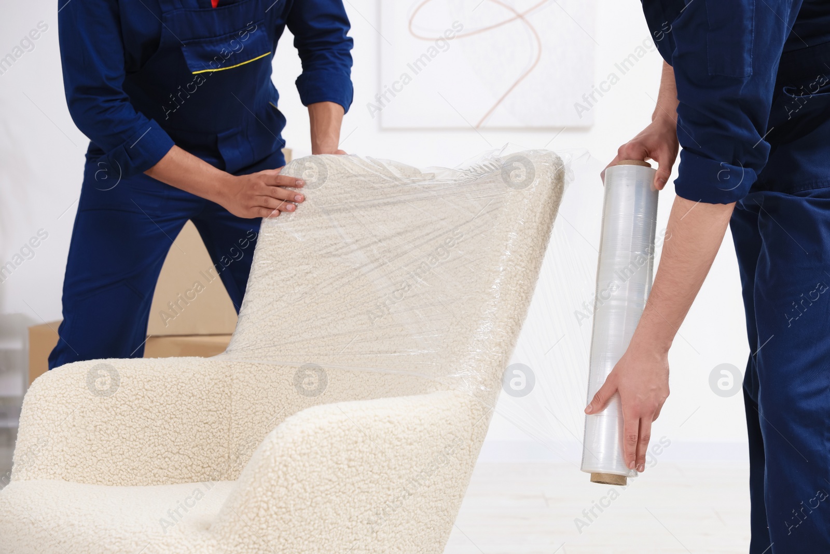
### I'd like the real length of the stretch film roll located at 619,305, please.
1.7 feet

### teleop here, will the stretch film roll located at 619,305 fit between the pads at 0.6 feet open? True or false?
true

